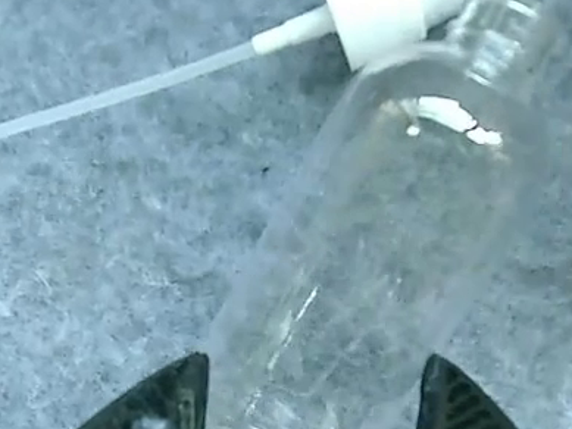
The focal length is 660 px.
Give me the range from the camera to pixel (138, 263). Measure in meters.
0.161m.

Could you figure out which of pixel (175, 394) and pixel (9, 304) is farther away?
Pixel (9, 304).

I need the actual distance from pixel (138, 263) to pixel (175, 394), not the on-screen one. Measure in meters.
0.060m.

Need depth of pixel (503, 15) from the camera. Measure in meters.
0.116m.

Checking: how far is pixel (191, 420) from my camera right now, in meters?
0.106m.

What's the camera depth reading for pixel (174, 31), in meters?
0.159m.

